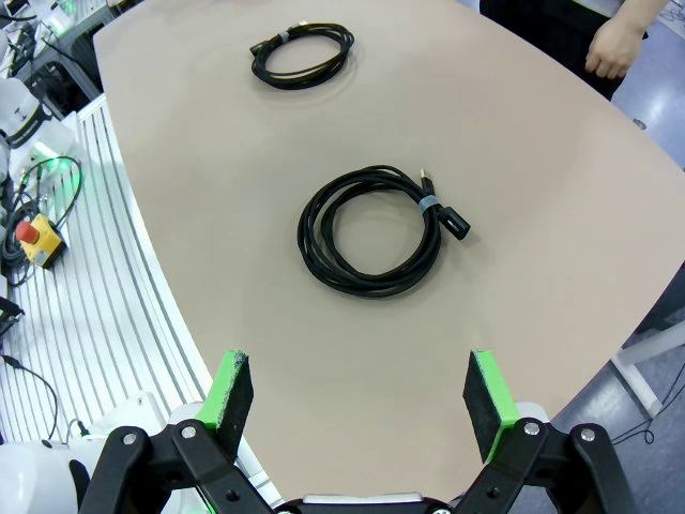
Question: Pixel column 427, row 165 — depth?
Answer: 40.2 cm

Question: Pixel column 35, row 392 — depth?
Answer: 52.4 cm

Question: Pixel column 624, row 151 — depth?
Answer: 37.6 cm

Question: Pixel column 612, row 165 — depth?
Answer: 37.1 cm

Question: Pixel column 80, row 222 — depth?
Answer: 65.6 cm

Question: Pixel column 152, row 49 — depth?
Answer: 61.4 cm

